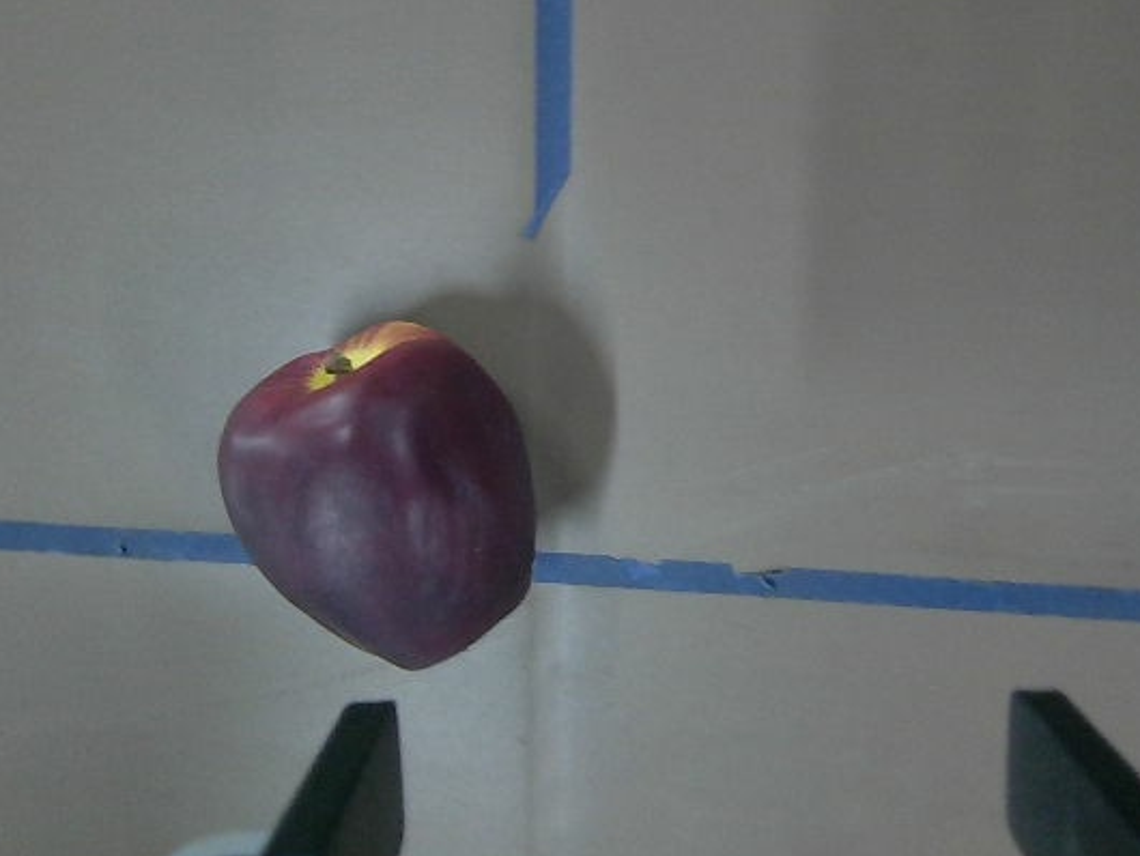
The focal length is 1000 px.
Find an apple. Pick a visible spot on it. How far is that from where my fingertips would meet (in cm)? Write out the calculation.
Where the fingertips would meet: pixel (697, 719), depth ≈ 16.0 cm
Apple: pixel (373, 465), depth ≈ 22.6 cm
Forward = object depth - fingertip depth = 22.6 - 16.0 = 6.6 cm
Right of the fingertips ≈ -6.8 cm
Down from the fingertips ≈ -3.4 cm
Total distance = √(forward² + right² + down²) = √(6.6² + (-6.8)² + (-3.4)²) = 10.1 cm
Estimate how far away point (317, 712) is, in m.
0.31
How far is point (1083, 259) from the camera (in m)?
0.26
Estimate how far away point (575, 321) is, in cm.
27.7
